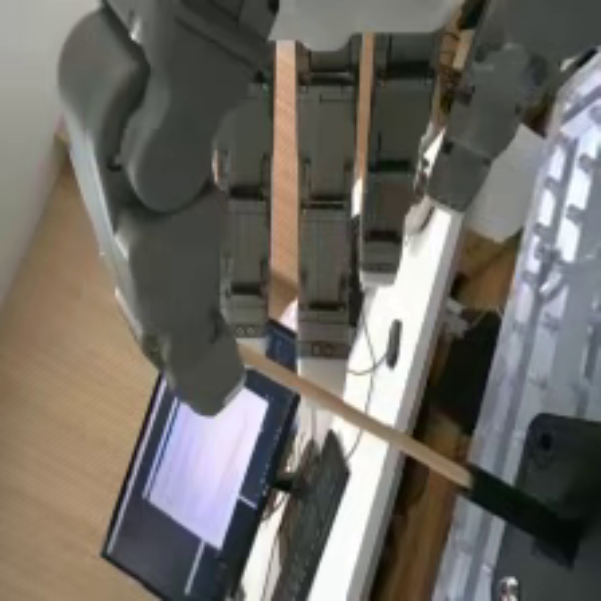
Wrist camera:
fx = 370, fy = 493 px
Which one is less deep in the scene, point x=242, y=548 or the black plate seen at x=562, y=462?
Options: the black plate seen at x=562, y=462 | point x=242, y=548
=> the black plate seen at x=562, y=462
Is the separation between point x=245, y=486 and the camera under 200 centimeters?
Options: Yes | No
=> Yes
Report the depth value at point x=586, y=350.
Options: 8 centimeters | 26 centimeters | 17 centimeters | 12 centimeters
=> 17 centimeters
